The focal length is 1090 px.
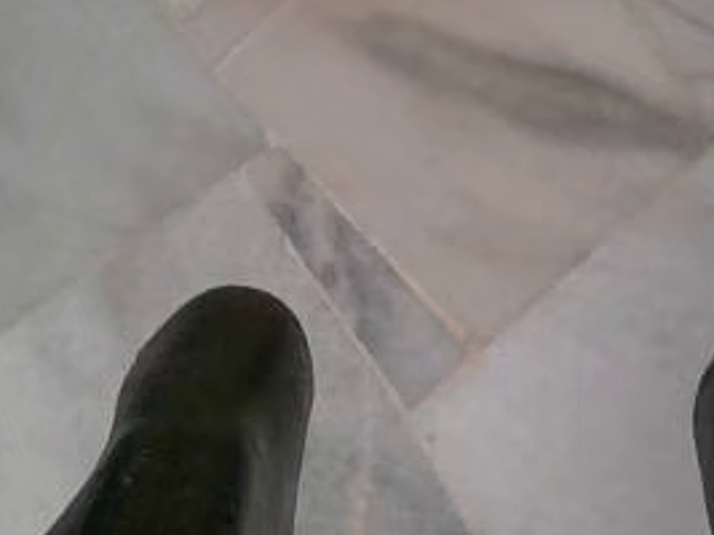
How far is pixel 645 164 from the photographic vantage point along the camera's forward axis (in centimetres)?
70.4

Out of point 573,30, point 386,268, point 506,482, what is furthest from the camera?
point 573,30

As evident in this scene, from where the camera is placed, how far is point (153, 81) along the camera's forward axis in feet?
2.46

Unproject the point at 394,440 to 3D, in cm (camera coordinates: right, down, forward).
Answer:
(2.2, 10.2, 63.2)

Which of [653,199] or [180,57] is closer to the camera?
[653,199]

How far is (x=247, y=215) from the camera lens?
2.300 feet

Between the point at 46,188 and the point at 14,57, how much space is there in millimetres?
109

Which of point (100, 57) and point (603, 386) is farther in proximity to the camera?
point (100, 57)

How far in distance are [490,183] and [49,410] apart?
1.007 feet

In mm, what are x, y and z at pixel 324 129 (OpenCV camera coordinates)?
(-21, -89, 725)

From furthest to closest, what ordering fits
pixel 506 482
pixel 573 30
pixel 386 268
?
pixel 573 30, pixel 386 268, pixel 506 482

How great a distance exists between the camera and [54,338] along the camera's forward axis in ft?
2.21

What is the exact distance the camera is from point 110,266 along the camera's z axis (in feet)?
2.27

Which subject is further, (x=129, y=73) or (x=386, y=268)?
(x=129, y=73)

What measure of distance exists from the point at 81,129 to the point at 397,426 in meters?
0.29

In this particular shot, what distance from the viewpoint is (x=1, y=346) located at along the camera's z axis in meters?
0.67

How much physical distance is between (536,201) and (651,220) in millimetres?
74

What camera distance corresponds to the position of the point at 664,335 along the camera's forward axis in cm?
65.2

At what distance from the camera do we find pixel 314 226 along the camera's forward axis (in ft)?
2.28

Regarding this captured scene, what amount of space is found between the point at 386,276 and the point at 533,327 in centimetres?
9.6

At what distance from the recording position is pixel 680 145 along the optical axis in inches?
27.92

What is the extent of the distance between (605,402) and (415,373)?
11.4 centimetres

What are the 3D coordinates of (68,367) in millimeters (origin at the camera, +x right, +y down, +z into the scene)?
(-174, 62, 665)
